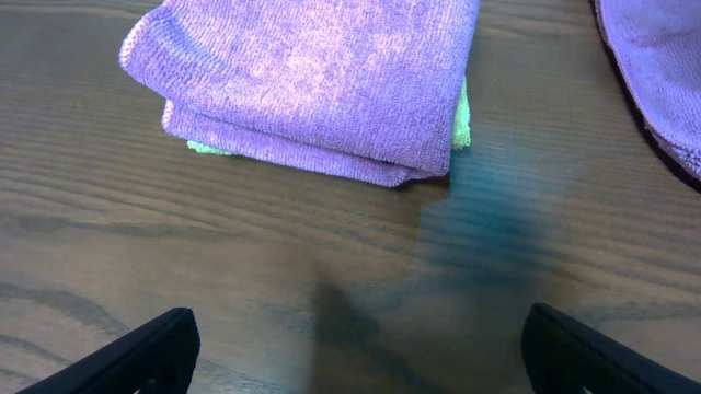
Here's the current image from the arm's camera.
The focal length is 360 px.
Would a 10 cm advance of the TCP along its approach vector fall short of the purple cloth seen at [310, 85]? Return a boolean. False
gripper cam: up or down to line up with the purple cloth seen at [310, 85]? up
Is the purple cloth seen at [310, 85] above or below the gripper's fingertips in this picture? Above
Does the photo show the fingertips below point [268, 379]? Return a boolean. False
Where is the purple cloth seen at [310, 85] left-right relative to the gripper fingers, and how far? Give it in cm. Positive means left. +1.7
